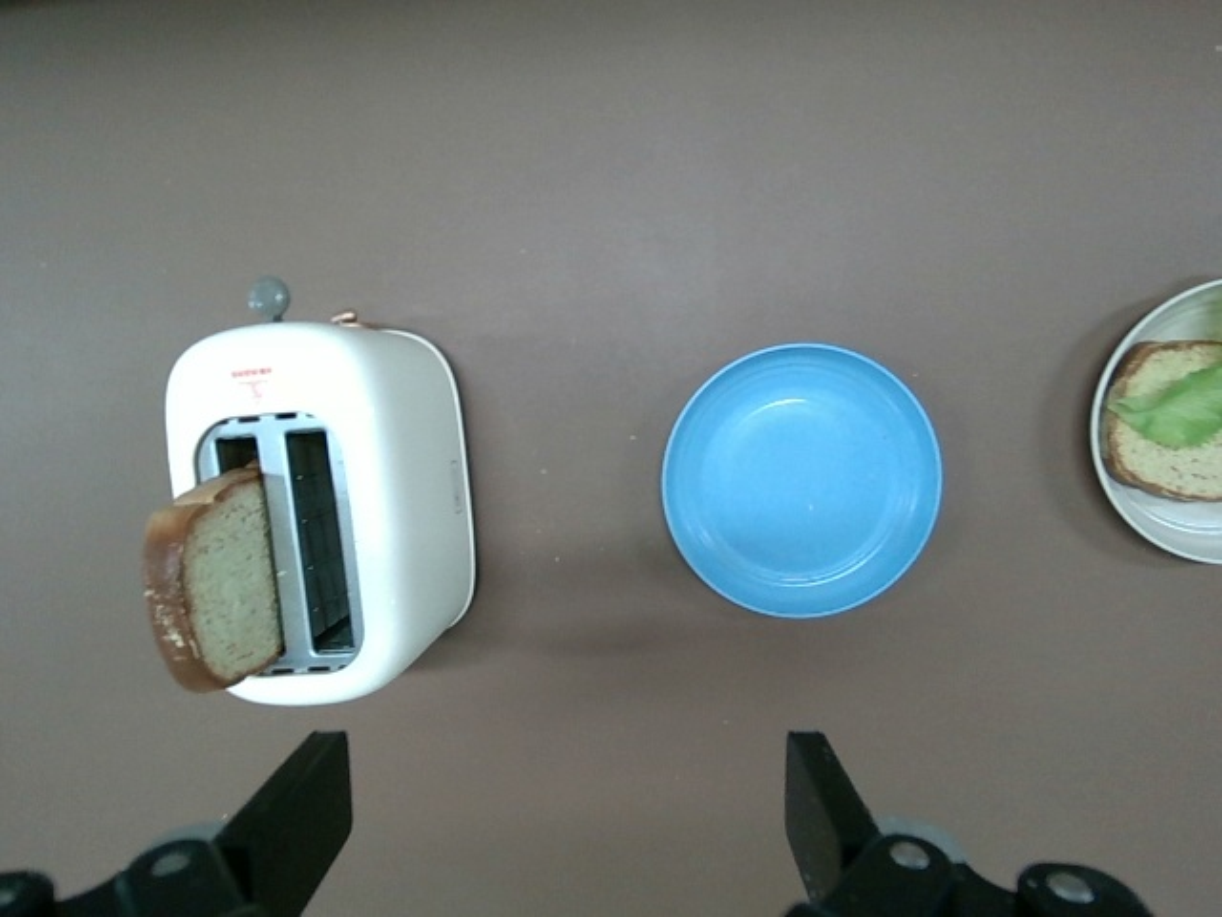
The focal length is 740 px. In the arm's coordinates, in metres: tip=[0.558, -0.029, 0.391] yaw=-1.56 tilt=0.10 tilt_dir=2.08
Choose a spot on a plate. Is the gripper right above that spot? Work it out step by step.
Plate: pixel (804, 459)
Spot straight below the gripper: (649, 477)
Offset right in the picture ≈ 0.114 m
Offset up in the picture ≈ 0.013 m
Picture right, in the arm's axes = (cos(yaw), sin(yaw)) = (cos(-1.56), sin(-1.56)) = (0.011, -1.000)
Picture up, in the arm's axes = (-sin(yaw), cos(yaw)) = (1.000, 0.011)
Move = offset right · picture right + offset up · picture up = 0.114 · (0.011, -1.000) + 0.013 · (1.000, 0.011) = (0.014, -0.114) m
New position = tip + move = (0.558, -0.029) + (0.014, -0.114) = (0.572, -0.143) m
Distance to move = √(0.014² + (-0.114)²) = 0.115 m
Lined up (within 0.02 m)? 0.115 ≥ 0.02, so no
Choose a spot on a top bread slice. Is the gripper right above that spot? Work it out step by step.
Top bread slice: pixel (210, 572)
Spot straight below the gripper: (649, 477)
Offset right in the picture ≈ -0.208 m
Offset up in the picture ≈ -0.013 m
Picture right, in the arm's axes = (cos(yaw), sin(yaw)) = (cos(-1.56), sin(-1.56)) = (0.011, -1.000)
Picture up, in the arm's axes = (-sin(yaw), cos(yaw)) = (1.000, 0.011)
Move = offset right · picture right + offset up · picture up = -0.208 · (0.011, -1.000) + (-0.013) · (1.000, 0.011) = (-0.015, 0.208) m
New position = tip + move = (0.558, -0.029) + (-0.015, 0.208) = (0.543, 0.179) m
Distance to move = √((-0.015)² + 0.208²) = 0.209 m
Lined up (within 0.02 m)? 0.209 ≥ 0.02, so no
